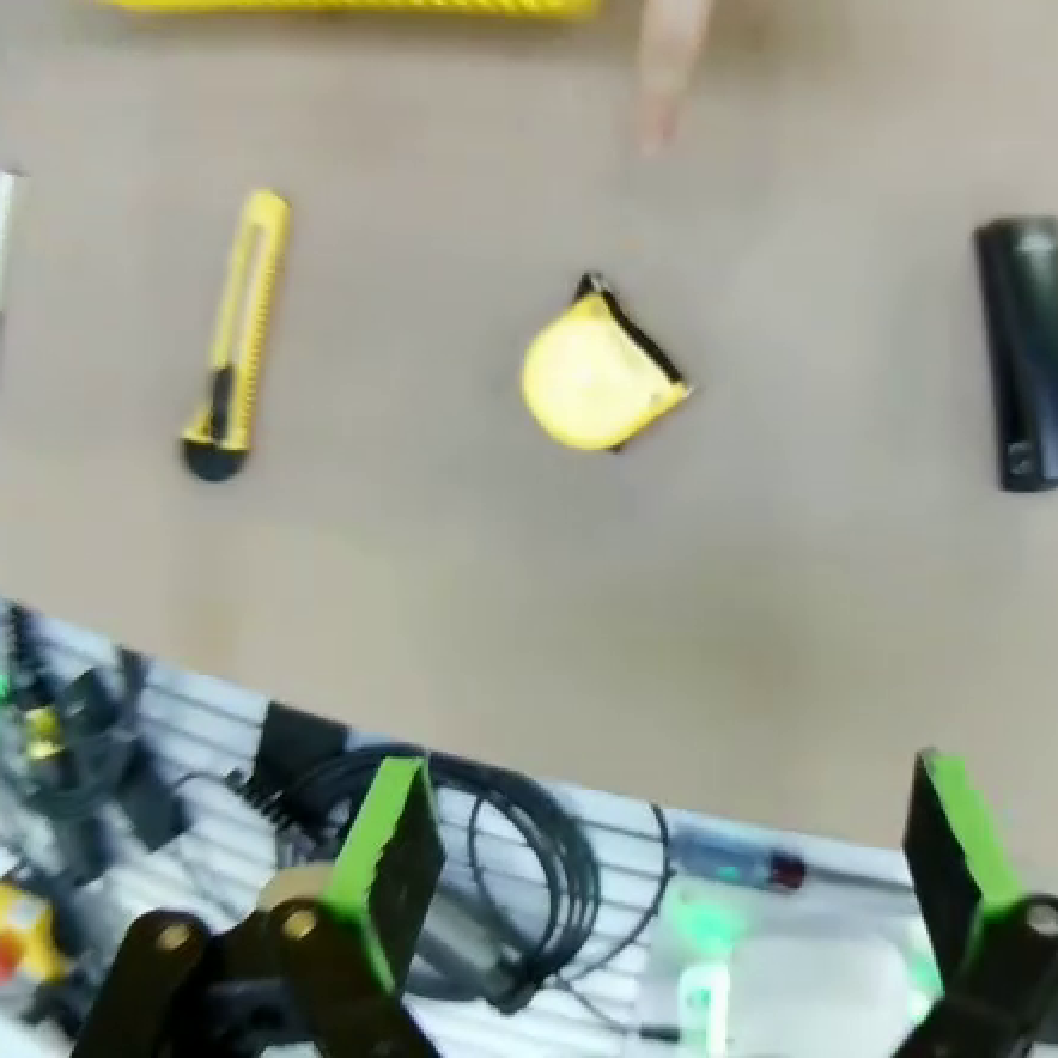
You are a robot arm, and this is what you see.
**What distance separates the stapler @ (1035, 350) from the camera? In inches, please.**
12 in.

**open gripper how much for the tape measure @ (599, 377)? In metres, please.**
0.06 m.

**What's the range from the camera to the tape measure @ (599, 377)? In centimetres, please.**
36 cm.

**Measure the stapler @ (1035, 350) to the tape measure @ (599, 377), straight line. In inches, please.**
7 in.

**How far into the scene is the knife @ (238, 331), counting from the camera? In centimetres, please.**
38 cm.

